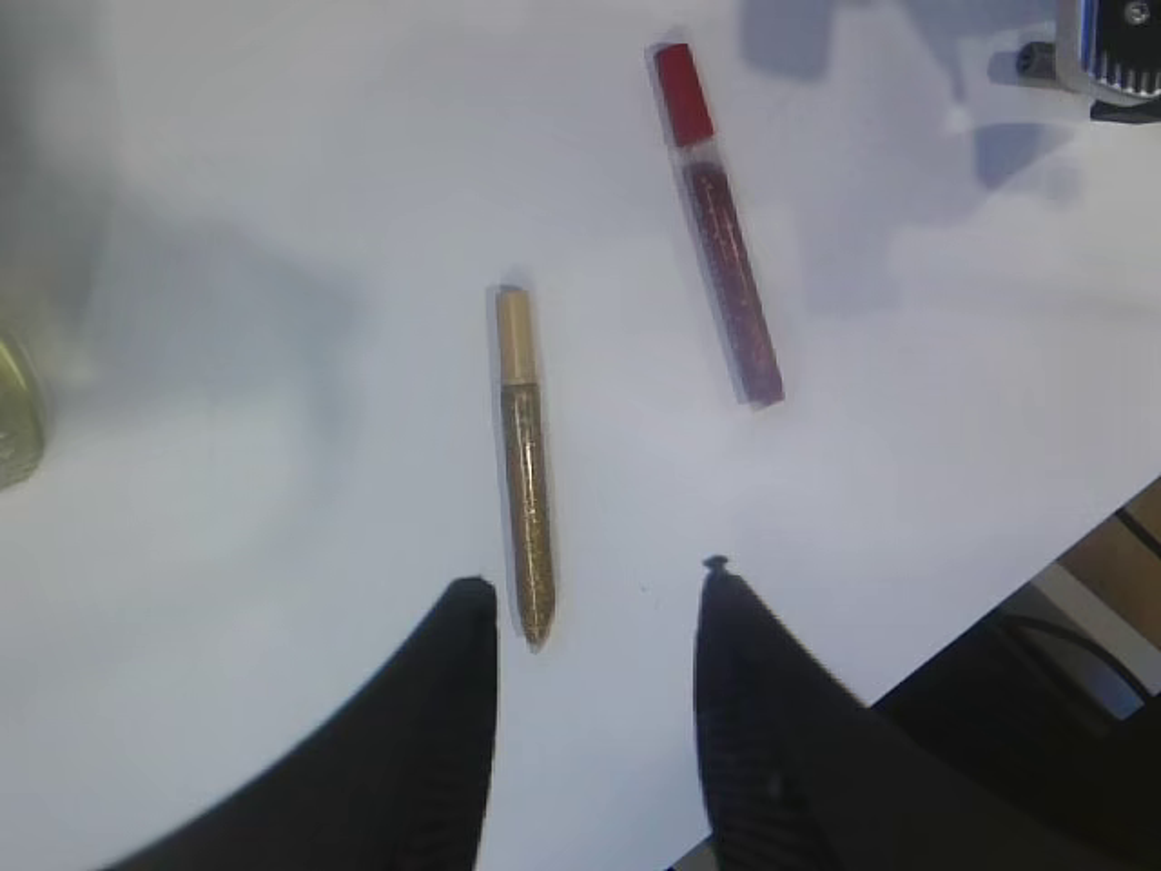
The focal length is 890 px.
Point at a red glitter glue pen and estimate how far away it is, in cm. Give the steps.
Location: (702, 173)
Edge pixels: (668, 46), (766, 405)
Size in the image = √((766 − 668)² + (405 − 46)²) = 372 px
Physical size ≈ 12.9 cm
Distance from the camera = focal length × physical size ÷ size in the image = 890 × 12.9 ÷ 372 = 30.9 cm
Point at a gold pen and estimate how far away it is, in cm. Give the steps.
Location: (514, 307)
Edge pixels: (512, 288), (539, 646)
Size in the image = √((539 − 512)² + (646 − 288)²) = 359 px
Physical size ≈ 12.8 cm
Distance from the camera = focal length × physical size ÷ size in the image = 890 × 12.8 ÷ 359 = 31.7 cm
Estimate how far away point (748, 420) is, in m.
0.335
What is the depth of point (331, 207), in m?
0.306
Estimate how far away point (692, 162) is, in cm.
31.9
